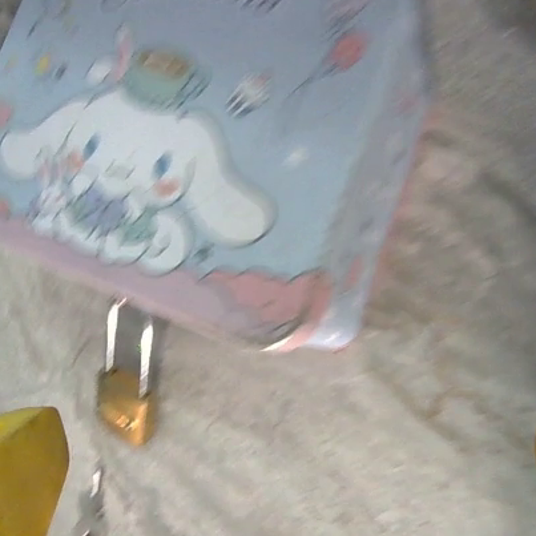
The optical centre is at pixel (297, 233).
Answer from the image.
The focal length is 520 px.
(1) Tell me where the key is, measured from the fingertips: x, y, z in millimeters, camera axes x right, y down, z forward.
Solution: [-97, 97, 145]
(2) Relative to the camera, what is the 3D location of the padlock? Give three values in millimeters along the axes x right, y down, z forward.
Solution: [-75, 74, 224]
